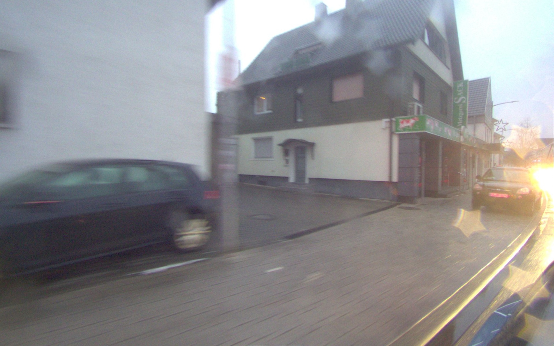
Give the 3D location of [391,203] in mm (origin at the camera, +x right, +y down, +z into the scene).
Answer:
(4753, 1286, 11478)

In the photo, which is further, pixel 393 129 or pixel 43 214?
pixel 393 129

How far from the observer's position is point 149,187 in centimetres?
463

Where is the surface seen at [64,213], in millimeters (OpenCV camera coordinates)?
(-2299, 467, 3160)

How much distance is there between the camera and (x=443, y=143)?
1689cm

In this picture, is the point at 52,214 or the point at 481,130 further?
the point at 481,130

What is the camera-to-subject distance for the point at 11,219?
9.40 feet

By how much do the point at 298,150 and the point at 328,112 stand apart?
281 centimetres

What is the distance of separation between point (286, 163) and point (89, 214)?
13234 mm

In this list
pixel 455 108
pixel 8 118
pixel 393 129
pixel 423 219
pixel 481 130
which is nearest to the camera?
pixel 8 118

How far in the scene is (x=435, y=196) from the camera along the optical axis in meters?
14.4

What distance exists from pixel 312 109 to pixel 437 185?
7244 mm

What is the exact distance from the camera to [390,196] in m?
12.4

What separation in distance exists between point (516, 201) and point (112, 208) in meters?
11.9

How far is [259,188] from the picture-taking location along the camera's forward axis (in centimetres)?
1602

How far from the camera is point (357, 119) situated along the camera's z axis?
43.5 feet

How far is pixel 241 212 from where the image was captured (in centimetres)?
789

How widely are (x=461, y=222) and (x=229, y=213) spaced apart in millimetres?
6499

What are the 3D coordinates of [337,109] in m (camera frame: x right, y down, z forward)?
(3.13, -2.83, 13.98)

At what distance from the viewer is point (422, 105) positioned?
39.4ft

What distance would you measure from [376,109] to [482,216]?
565 cm

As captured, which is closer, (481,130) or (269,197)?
(269,197)

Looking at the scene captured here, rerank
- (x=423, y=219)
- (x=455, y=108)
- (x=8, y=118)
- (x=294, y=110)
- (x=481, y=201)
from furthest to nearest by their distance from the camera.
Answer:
(x=455, y=108), (x=294, y=110), (x=481, y=201), (x=423, y=219), (x=8, y=118)
